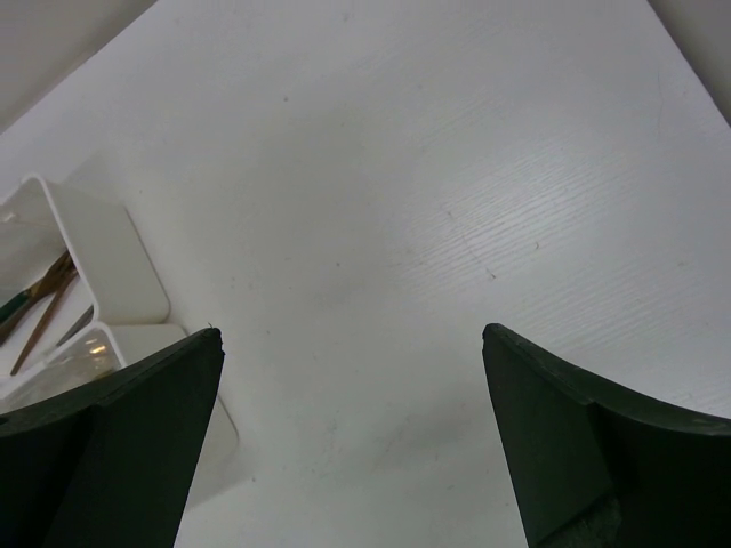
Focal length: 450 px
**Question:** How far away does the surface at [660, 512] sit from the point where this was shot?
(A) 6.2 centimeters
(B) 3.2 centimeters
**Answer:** (A) 6.2 centimeters

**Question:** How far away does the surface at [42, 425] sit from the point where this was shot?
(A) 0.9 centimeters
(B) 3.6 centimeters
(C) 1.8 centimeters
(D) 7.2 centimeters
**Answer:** (D) 7.2 centimeters

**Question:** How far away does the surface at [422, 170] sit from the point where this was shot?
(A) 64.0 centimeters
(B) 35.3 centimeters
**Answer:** (B) 35.3 centimeters

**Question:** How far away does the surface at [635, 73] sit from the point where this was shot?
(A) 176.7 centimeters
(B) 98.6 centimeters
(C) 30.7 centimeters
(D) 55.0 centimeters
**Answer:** (C) 30.7 centimeters

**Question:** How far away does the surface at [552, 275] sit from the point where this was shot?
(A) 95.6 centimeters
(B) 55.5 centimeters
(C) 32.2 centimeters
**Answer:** (C) 32.2 centimeters

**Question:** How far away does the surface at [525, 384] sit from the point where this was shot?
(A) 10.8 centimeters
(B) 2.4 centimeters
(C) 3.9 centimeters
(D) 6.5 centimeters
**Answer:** (A) 10.8 centimeters

